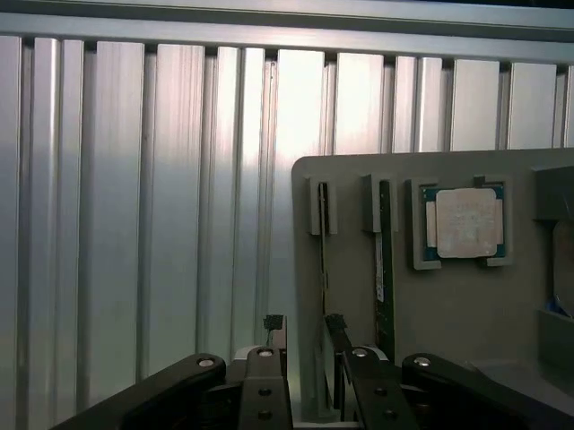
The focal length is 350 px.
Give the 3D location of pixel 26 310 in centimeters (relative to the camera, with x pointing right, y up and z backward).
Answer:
(-17.4, -6.1, -23.4)

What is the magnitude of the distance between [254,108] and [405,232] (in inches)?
5.08

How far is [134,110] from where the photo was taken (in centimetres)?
23.4

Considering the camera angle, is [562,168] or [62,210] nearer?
[562,168]

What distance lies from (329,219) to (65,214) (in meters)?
0.174

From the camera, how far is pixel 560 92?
0.242m

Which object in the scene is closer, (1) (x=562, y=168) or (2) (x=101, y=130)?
(1) (x=562, y=168)

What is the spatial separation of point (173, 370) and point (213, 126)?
0.583ft

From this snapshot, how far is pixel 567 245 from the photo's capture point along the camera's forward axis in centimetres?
21.5

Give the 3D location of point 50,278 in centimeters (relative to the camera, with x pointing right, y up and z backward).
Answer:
(-15.8, -3.9, -23.4)

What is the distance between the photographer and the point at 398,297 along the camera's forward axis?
0.760 feet

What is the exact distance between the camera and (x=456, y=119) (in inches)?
9.38

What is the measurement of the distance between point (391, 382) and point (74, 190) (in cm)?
22.9

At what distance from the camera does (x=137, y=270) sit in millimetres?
235

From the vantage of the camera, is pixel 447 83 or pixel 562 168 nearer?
pixel 562 168

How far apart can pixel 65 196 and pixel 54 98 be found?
0.065m

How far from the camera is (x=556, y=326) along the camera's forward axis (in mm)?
220

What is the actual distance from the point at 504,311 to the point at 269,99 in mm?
212

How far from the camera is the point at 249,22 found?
23.6 cm

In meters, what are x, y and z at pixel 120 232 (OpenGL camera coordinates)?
(-0.110, -0.009, -0.235)

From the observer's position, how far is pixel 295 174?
23.1cm
